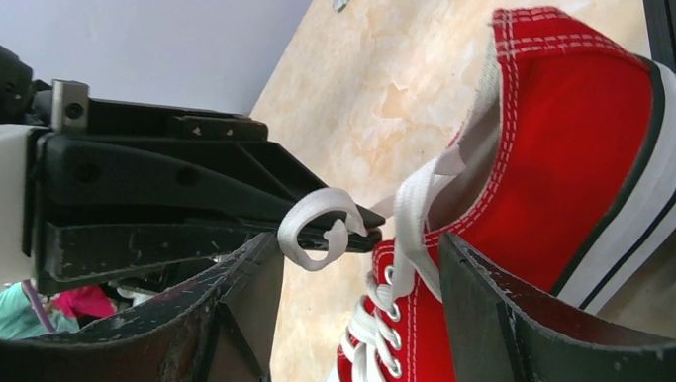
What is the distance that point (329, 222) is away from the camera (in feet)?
0.553

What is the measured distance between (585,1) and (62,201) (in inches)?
9.91

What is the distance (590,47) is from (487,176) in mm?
52

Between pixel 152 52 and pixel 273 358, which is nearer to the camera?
pixel 273 358

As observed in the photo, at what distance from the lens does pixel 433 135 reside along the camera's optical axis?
28.9cm

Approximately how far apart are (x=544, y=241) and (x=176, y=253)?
0.136 metres

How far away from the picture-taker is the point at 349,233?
17.7 cm

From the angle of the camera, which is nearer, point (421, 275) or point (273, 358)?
point (421, 275)

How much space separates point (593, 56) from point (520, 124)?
0.029 m

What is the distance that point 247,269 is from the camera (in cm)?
11.1

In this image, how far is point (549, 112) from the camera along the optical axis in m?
0.128

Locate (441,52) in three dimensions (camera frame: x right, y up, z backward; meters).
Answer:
(0.077, 0.101, -0.307)

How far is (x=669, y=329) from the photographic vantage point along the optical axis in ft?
0.471

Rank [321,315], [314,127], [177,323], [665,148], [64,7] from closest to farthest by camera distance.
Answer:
[177,323] < [665,148] < [321,315] < [314,127] < [64,7]

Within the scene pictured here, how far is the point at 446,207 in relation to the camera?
0.516 feet

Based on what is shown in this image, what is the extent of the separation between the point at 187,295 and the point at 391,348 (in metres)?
0.119

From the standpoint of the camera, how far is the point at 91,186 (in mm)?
152

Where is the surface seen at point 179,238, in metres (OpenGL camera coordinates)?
(-0.061, -0.018, -0.170)

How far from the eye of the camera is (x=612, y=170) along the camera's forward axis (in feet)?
0.401

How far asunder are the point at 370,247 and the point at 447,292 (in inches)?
2.21

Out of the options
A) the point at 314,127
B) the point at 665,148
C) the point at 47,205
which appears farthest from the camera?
the point at 314,127

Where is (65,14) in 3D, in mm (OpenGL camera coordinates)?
(-378, 247, -615)

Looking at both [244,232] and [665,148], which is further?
[244,232]
